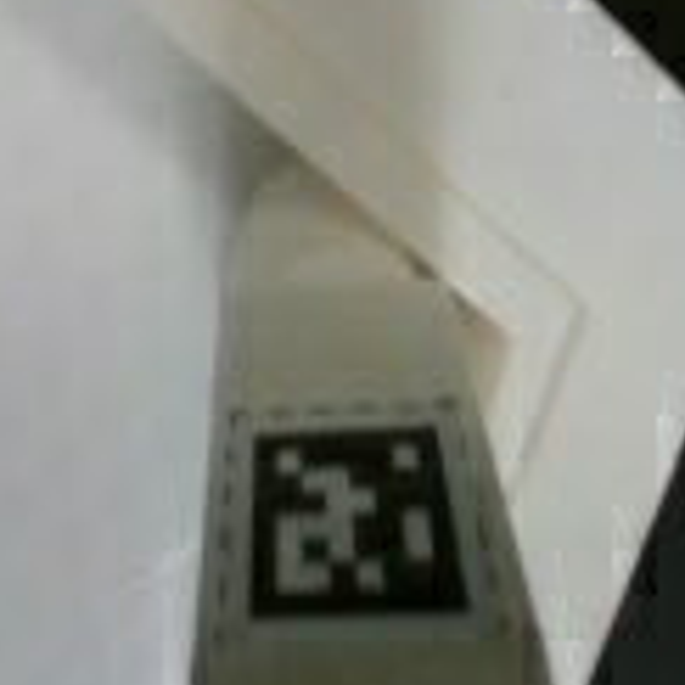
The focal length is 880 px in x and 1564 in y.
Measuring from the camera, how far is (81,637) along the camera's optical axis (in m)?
0.156

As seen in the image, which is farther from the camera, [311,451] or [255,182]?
[255,182]

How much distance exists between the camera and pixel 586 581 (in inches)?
5.26

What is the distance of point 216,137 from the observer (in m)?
0.139

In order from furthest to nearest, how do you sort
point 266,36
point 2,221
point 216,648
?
point 2,221
point 266,36
point 216,648

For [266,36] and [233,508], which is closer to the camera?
[233,508]

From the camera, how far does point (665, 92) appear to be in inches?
4.65

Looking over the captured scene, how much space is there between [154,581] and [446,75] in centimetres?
7.5

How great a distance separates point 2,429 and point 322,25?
0.071m

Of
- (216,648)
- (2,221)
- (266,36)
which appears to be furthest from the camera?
(2,221)

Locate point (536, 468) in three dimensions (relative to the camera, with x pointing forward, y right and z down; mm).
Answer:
(129, 28, 10)

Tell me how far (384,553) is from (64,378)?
0.270ft

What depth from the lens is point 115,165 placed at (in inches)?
5.43

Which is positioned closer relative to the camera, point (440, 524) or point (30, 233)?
point (440, 524)

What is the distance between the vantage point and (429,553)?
0.262 ft

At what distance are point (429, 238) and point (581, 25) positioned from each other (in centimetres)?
2.4

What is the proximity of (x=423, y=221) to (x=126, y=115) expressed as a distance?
0.049 m

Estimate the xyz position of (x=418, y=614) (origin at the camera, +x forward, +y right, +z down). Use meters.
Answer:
(0.075, 0.006, 0.013)

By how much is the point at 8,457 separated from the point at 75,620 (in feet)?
0.068

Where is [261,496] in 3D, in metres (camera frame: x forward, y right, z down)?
(0.084, -0.008, 0.008)

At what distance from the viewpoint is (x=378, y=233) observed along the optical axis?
0.124 metres

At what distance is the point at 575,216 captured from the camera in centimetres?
12.1

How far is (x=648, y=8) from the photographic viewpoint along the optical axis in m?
0.145
